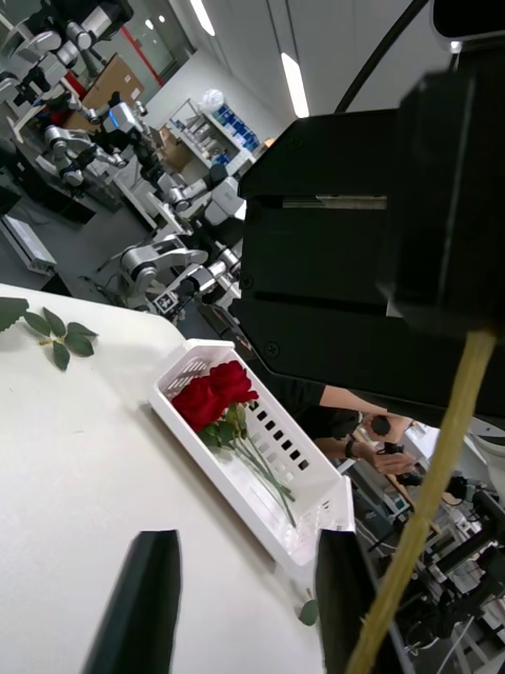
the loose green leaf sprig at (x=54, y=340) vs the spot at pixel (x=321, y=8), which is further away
That's the spot at pixel (x=321, y=8).
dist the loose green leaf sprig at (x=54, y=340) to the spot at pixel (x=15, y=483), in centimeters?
I get 24.4 cm.
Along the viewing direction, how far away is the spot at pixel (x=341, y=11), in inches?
It's 126.9 in away.
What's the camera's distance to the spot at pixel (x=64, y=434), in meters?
Around 0.432 m.
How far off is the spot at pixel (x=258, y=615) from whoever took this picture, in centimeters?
46.8 cm.
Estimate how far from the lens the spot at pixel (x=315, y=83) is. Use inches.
171.9 in or so.
